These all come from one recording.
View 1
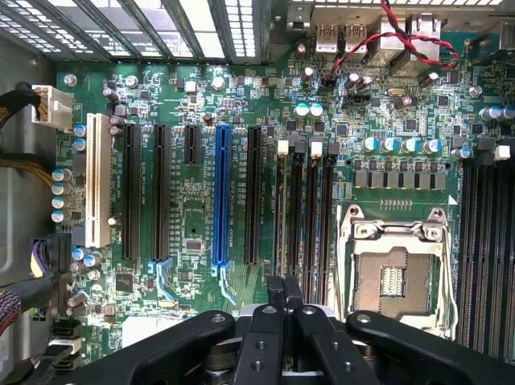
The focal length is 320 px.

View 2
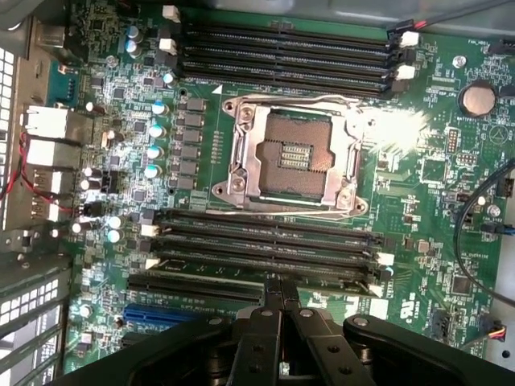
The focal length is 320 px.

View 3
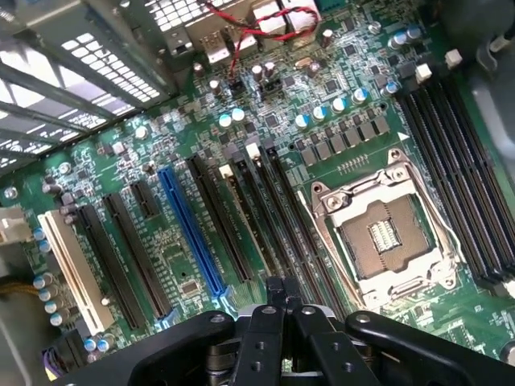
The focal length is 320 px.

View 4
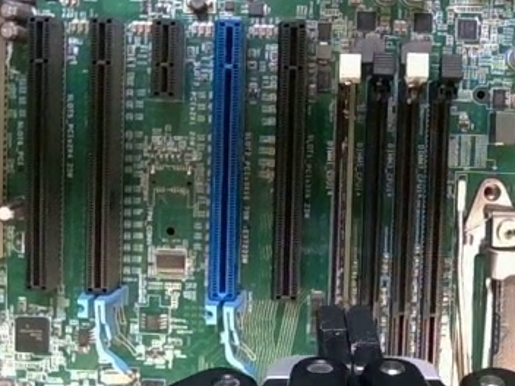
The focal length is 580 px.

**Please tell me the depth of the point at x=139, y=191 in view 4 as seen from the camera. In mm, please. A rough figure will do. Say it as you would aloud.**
one hundred ninety-eight millimetres

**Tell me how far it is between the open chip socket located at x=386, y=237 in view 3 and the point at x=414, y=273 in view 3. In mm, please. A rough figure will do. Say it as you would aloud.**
thirty millimetres

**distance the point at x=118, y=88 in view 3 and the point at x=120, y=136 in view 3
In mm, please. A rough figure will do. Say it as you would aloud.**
fifty-two millimetres

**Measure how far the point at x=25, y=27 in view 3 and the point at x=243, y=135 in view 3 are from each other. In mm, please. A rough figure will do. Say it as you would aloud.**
one hundred twenty-seven millimetres

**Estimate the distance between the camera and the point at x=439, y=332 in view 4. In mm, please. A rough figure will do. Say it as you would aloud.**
one hundred ninety-one millimetres

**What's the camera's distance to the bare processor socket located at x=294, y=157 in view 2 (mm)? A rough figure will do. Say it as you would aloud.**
two hundred eight millimetres

